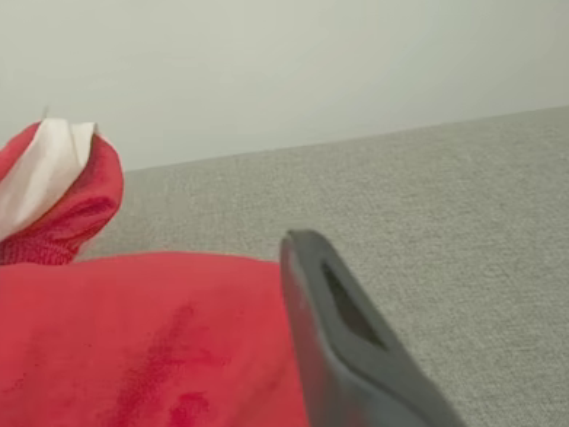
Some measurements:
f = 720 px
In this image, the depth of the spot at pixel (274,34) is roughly 59 cm.
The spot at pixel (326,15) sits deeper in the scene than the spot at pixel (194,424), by 39 cm.
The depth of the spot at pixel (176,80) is 60 cm.
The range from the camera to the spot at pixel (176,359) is 21 cm.
